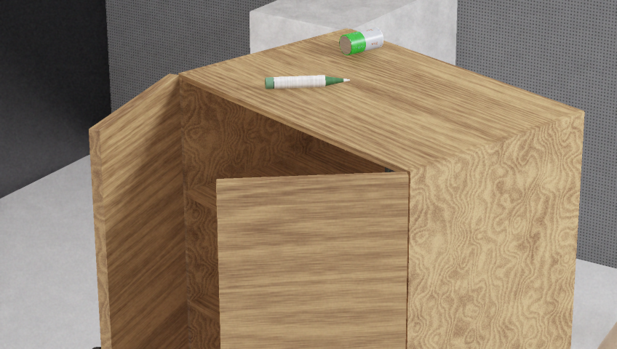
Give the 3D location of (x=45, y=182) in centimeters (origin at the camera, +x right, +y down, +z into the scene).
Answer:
(-86.3, 2.5, 579.4)

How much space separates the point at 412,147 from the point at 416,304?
16.8 centimetres

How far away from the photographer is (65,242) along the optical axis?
535.7 cm

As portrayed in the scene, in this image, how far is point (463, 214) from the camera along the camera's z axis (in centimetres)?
190.3

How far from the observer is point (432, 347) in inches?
76.16

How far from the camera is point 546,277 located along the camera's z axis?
2030 millimetres

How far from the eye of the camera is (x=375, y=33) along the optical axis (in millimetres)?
2183

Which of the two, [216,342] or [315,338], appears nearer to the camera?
[315,338]

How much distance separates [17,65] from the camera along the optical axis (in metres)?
5.608

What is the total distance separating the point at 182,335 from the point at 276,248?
43.4 cm

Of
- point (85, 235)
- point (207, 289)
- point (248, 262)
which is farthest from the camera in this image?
point (85, 235)

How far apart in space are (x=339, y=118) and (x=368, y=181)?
0.569 ft

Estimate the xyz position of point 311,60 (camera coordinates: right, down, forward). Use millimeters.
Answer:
(4, -139, 2157)

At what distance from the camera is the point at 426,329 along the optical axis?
1.919 meters

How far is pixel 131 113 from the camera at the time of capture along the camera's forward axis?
6.590ft

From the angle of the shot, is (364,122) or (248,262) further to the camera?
(364,122)

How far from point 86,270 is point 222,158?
3.050 m
